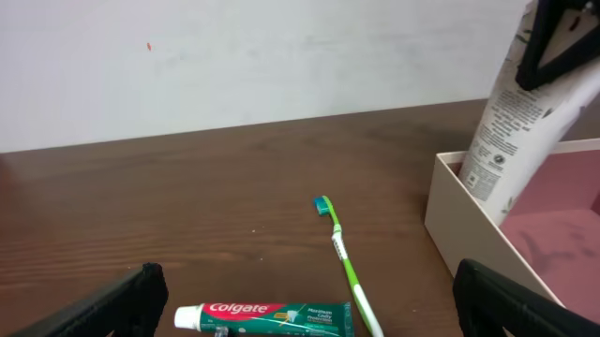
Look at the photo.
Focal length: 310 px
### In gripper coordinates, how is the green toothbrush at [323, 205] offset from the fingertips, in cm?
Move 2.6 cm right, 13.3 cm down and 24.6 cm forward.

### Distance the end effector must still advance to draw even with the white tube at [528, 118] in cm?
Close to 13.0 cm.

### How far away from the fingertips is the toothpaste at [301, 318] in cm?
Distance is 17.1 cm.

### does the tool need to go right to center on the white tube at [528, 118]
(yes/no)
yes

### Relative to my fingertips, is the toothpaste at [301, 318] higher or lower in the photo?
In the photo, the toothpaste at [301, 318] appears lower than the fingertips.

